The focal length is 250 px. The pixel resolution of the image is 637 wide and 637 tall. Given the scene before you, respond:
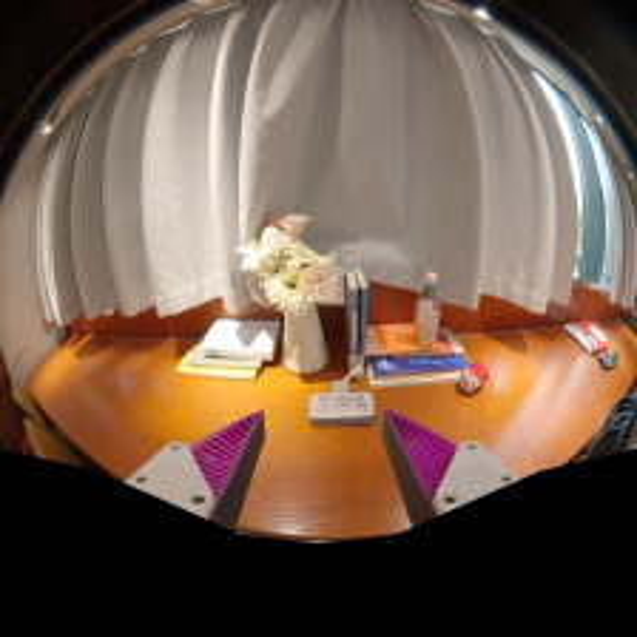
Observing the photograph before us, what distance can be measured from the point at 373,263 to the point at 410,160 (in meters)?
0.32

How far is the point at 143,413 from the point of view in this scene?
50.7 cm

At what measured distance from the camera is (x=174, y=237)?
58.1 centimetres

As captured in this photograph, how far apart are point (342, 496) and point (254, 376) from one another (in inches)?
15.39

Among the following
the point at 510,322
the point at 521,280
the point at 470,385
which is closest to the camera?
the point at 470,385

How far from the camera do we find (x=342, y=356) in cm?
71.1

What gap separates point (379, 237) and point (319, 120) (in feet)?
1.22

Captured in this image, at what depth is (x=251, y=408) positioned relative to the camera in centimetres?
55.0

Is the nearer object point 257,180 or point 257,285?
point 257,180

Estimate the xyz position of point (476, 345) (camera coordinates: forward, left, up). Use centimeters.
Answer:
(69.3, -51.4, -9.1)

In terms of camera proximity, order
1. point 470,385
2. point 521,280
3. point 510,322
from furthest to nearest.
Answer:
point 510,322
point 521,280
point 470,385

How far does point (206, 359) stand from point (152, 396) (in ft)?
0.69

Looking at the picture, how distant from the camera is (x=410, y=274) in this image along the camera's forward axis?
67.2 cm

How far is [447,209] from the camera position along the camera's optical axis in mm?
532

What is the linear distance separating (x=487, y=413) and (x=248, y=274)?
64.7 cm

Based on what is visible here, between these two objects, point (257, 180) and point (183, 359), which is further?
point (183, 359)

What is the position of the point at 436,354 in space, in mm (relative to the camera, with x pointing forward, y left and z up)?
(627, -323, -100)

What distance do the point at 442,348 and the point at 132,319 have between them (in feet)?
3.88

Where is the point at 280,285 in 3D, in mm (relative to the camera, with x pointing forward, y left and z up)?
(506, 80, 66)

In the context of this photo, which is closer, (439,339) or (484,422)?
(484,422)

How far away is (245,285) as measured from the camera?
62.1cm

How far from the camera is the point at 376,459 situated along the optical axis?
1.335 ft

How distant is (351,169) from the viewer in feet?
1.83
